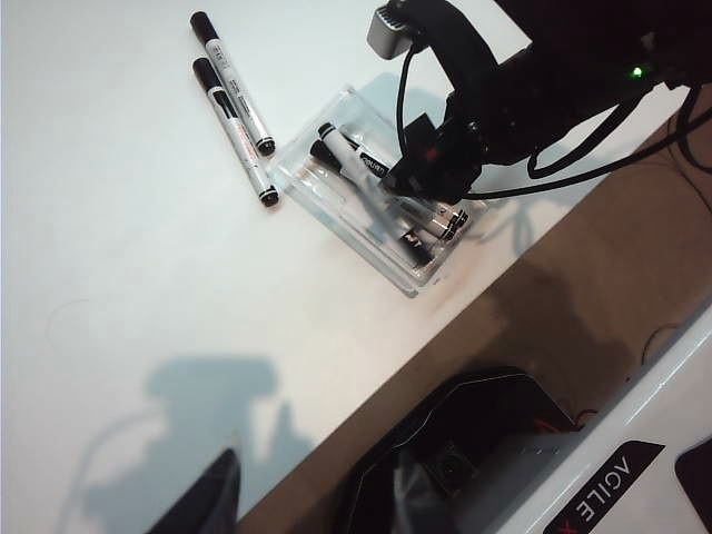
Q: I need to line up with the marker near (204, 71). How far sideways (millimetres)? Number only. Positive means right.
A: -135
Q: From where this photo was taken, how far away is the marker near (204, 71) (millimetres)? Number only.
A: 441
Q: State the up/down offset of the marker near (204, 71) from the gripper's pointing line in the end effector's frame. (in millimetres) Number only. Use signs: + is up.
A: 15
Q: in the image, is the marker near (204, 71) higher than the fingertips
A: yes
